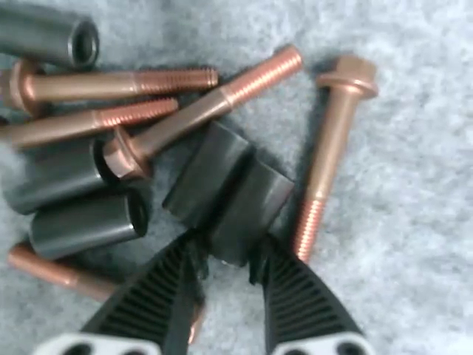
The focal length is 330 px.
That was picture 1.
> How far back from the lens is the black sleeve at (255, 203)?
~116 mm
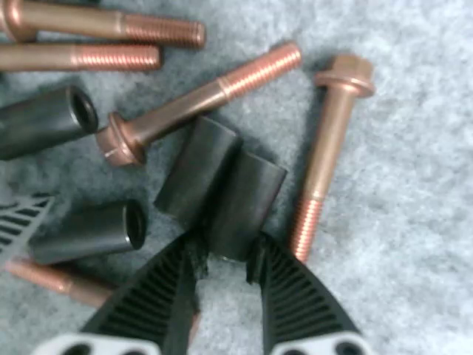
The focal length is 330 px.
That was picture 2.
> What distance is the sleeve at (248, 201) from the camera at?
~114 mm
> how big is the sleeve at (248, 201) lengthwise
~38 mm
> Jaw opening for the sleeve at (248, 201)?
~18 mm
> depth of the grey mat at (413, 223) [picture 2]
~128 mm
